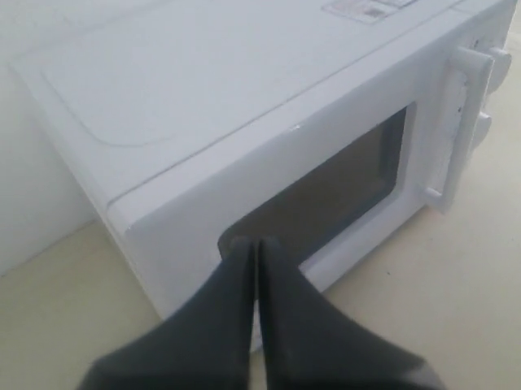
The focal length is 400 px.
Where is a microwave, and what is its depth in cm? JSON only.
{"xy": [204, 90], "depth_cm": 33.9}
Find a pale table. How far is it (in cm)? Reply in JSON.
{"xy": [456, 309], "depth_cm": 44.5}
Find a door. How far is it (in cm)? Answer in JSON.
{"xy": [269, 174], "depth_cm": 29.6}
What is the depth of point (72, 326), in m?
0.499
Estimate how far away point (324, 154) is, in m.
0.329
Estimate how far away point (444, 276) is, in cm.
47.5
